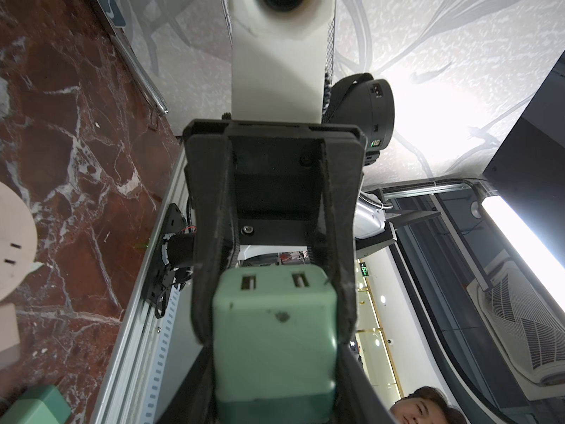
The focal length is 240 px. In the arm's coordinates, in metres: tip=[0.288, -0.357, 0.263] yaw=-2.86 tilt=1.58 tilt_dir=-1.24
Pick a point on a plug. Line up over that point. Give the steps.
Plug: at (273, 330)
Going straight down, the gripper lands: left of the picture
Offset right in the picture ≈ -0.024 m (measured in the arm's xy plane; from this camera angle, the point appears right of the landing spot)
Offset up in the picture ≈ -0.013 m
Picture right, in the arm's axes = (cos(yaw), sin(yaw)) = (cos(-2.86), sin(-2.86)) = (-0.961, -0.278)
Picture up, in the arm's axes = (-sin(yaw), cos(yaw)) = (0.278, -0.961)
Move = offset right · picture right + offset up · picture up = -0.024 · (-0.961, -0.278) + (-0.013) · (0.278, -0.961) = (0.019, 0.019) m
New position = tip + move = (0.288, -0.357) + (0.019, 0.019) = (0.307, -0.338) m
Distance to move = √(0.019² + 0.019²) = 0.027 m
Lined up already (within 0.02 m)? 0.027 ≥ 0.02, so no
